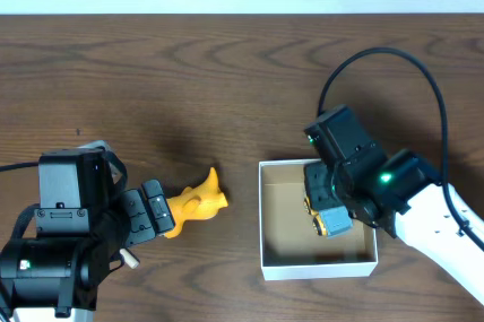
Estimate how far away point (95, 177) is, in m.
0.50
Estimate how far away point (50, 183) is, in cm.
47.5
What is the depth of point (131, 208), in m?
0.61
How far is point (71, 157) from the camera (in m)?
0.47
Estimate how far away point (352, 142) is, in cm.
57.5
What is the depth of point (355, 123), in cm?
57.5
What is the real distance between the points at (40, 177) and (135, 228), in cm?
15.7
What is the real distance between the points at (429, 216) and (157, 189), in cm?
32.4
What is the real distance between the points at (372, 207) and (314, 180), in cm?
17.6
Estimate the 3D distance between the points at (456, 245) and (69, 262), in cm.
34.2
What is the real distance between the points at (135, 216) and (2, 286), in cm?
19.8
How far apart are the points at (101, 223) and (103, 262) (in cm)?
6.9
